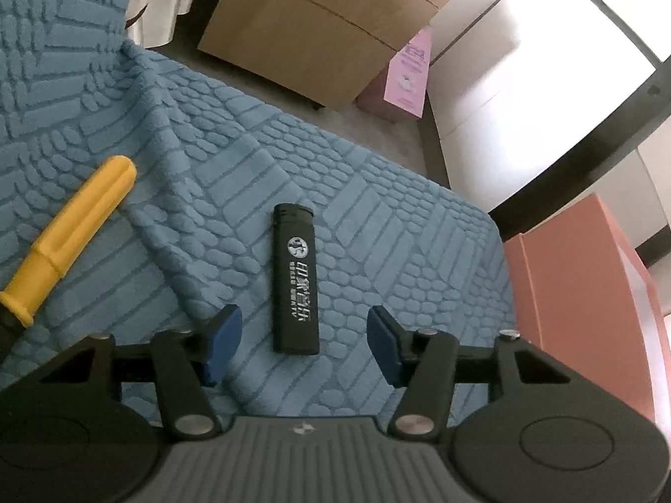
**Question:** Of the two, the yellow-handled screwdriver and the cardboard cabinet, which one is farther back?
**Answer:** the cardboard cabinet

**Question:** Am I right that the black lighter is wider than 0.48 inches?
**Answer:** yes

**Question:** Of the two, the pink carton and the pink box, which is closest to the camera?
**Answer:** the pink box

